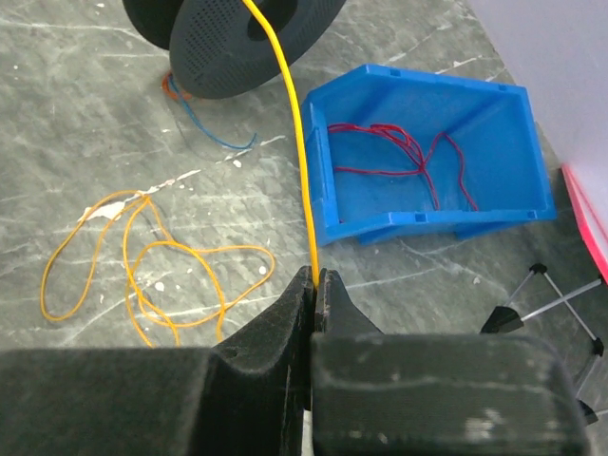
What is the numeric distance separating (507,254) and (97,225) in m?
0.47

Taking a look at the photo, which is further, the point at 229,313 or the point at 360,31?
the point at 360,31

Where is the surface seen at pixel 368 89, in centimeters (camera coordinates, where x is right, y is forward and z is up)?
(6.2, 39.3, 13.3)

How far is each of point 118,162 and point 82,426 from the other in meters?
0.40

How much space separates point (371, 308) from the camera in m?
0.44

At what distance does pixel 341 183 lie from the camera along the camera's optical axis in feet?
1.51

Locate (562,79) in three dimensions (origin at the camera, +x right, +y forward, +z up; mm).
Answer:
(362, 545, 209)

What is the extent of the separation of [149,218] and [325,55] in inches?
11.06

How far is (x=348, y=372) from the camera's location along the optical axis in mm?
32

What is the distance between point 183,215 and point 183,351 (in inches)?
15.05

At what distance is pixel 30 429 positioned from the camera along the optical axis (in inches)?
1.22

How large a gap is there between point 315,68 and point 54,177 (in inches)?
11.62

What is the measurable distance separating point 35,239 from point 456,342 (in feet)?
1.32

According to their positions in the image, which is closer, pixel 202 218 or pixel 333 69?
pixel 202 218

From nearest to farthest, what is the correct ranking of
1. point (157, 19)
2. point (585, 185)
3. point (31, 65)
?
1. point (157, 19)
2. point (31, 65)
3. point (585, 185)

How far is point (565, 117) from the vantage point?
56.3 centimetres

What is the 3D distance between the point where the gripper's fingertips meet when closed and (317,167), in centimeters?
26.3

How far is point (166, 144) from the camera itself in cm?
41.1

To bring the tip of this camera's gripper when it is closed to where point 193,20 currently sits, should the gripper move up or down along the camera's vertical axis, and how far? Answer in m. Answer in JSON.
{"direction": "up", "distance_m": 0.167}

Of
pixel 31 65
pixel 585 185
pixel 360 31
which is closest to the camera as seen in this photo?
pixel 31 65

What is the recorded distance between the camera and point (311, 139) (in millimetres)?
414

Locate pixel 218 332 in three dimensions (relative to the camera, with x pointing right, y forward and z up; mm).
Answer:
(-78, 386, -96)

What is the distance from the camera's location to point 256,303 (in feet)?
1.32

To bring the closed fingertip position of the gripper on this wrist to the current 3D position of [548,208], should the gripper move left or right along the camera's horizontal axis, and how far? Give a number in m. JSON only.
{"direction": "right", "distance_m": 0.249}

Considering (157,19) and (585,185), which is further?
(585,185)

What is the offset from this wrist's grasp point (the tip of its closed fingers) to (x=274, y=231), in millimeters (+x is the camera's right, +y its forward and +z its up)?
(-36, 277, 15)

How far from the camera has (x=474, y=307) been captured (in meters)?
0.48
